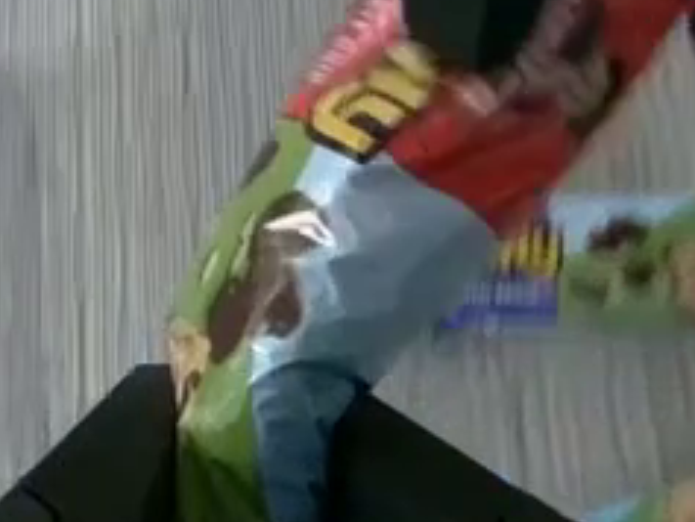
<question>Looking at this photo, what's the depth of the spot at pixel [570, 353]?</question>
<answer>Depth: 24.6cm.</answer>
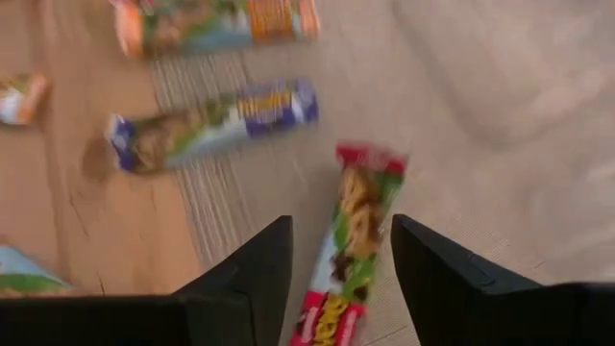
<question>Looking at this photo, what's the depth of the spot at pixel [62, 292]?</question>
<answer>Depth: 17.3cm.</answer>
